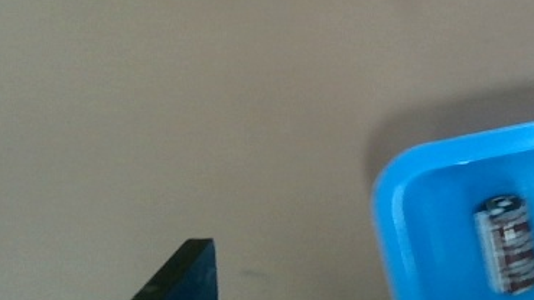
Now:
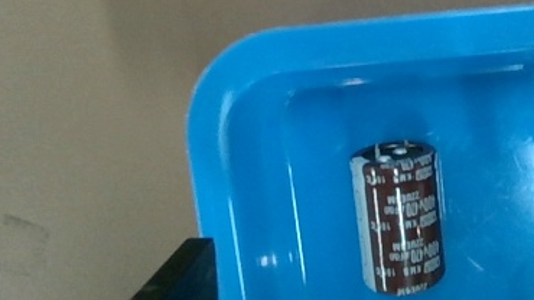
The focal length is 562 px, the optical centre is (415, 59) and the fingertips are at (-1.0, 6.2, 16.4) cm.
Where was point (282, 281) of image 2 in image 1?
[437, 294]
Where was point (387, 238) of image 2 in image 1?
[505, 260]
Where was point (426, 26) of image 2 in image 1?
[510, 133]
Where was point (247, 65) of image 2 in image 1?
[407, 168]
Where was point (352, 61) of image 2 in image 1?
[469, 158]
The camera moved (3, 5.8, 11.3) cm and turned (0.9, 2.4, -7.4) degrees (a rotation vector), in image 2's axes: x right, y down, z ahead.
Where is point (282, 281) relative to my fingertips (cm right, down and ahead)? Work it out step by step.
Same point in image 1: (437, 294)
Lens distortion: small
With the camera's turn undone = (437, 294) rotated by (-0.9, -2.4, 7.4) degrees = (382, 304)
Shift in x = 382 − 282 = 100 px
Pixels from centre = 382 − 415 = -33 px
Depth = (focal length × move right − pixels from centre × move ahead) ÷ shift = (562 × 3 − (-33) × 11.3) ÷ 100 = (1686 − (-372.9)) ÷ 100 = 2058.9 ÷ 100 = 20.6 cm
Right of the camera = (x − centre x) × depth ÷ focal length = (282 − 415) × 20.6 ÷ 562 = -4.9 cm
Down from the camera = (y − centre y) × depth ÷ focal length = (281 − 59) × 20.6 ÷ 562 = 8.1 cm
Offset = (right, down, depth) − fingertips = (-4.9, 8.1, 20.6) − (-1.0, 6.2, 16.4) = (-3.9, 1.9, 4.2) cm
Would the fingertips close on that exact spot? no
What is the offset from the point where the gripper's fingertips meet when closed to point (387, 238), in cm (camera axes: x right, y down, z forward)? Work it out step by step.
Same point in image 1: (505, 260)
Lens distortion: small
With the camera's turn undone = (505, 260) rotated by (-0.9, -2.4, 7.4) degrees = (454, 277)
Shift in x = 454 − 387 = 67 px
Pixels from centre = 454 − 415 = 39 px
Depth = (focal length × move right − pixels from centre × move ahead) ÷ shift = (562 × 3 − 39 × 11.3) ÷ 67 = (1686 − 440.7) ÷ 67 = 1245.3 ÷ 67 = 18.6 cm
Right of the camera = (x − centre x) × depth ÷ focal length = (387 − 415) × 18.6 ÷ 562 = -0.9 cm
Down from the camera = (y − centre y) × depth ÷ focal length = (238 − 59) × 18.6 ÷ 562 = 5.9 cm
Offset = (right, down, depth) − fingertips = (-0.9, 5.9, 18.6) − (-1.0, 6.2, 16.4) = (0.1, -0.3, 2.2) cm
Would the fingertips close on that exact spot? no
